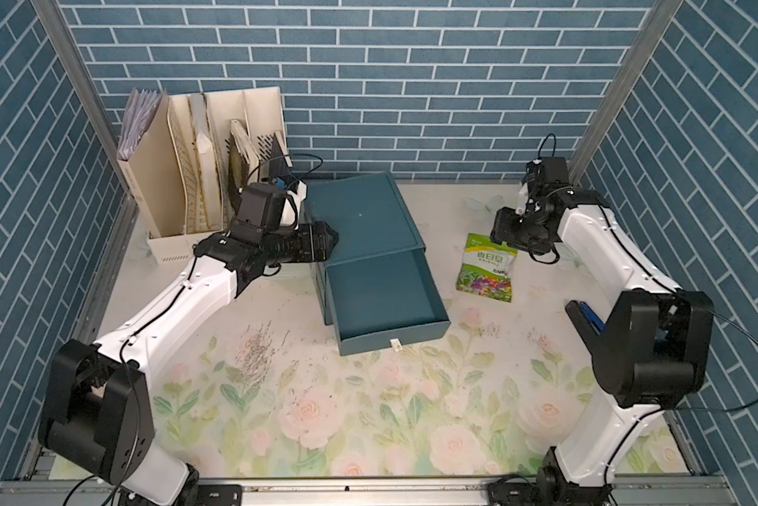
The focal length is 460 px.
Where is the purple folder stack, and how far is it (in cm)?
(143, 105), 95.6 cm
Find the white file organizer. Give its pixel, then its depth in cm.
(180, 167), 104.1 cm
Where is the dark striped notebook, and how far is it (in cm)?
(268, 145), 117.5 cm
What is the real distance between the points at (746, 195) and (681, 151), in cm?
17.4
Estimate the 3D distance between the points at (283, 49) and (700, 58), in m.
0.789
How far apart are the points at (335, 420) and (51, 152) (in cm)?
77.0
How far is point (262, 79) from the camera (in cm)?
104.0
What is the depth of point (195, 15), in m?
0.923
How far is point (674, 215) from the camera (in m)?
0.897
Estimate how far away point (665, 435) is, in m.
0.841
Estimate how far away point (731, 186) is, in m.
0.771
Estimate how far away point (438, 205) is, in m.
1.228
